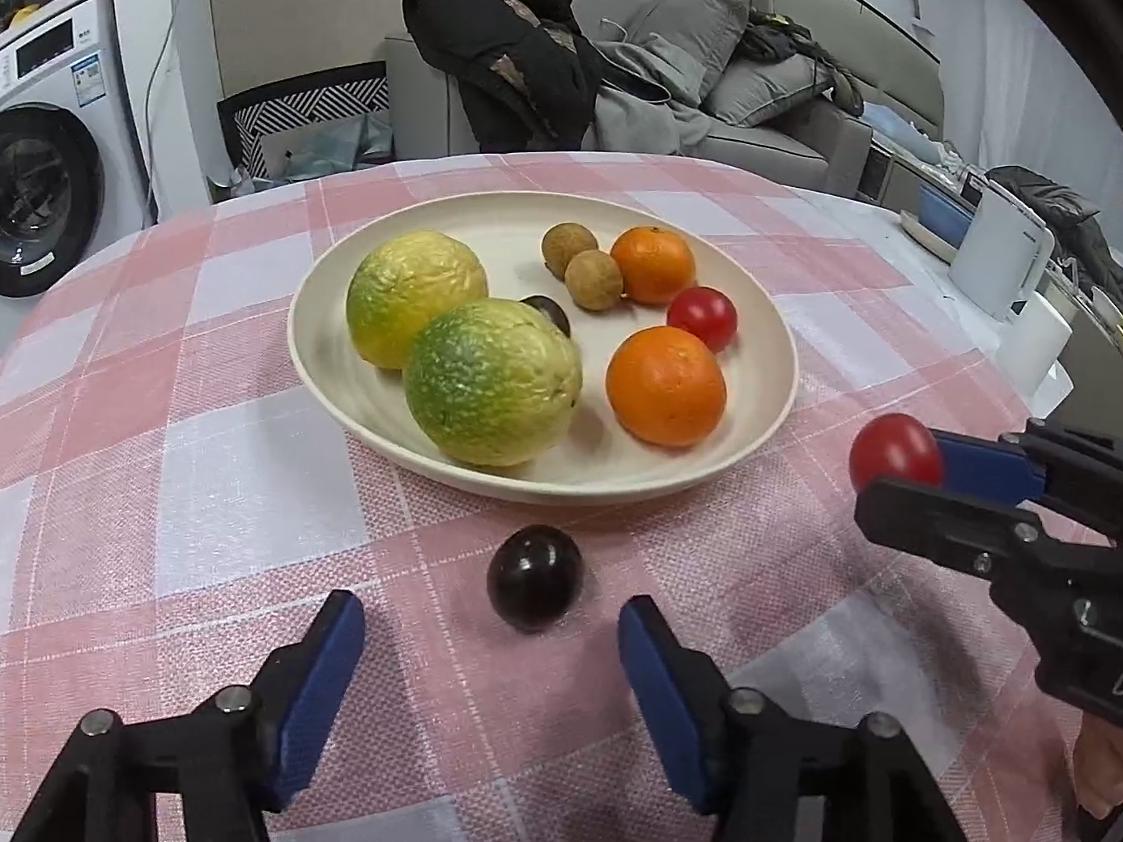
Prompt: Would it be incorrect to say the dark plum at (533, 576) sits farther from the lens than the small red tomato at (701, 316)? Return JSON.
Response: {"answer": "yes"}

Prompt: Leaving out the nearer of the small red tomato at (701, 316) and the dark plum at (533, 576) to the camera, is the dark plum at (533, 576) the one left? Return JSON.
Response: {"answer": "no"}

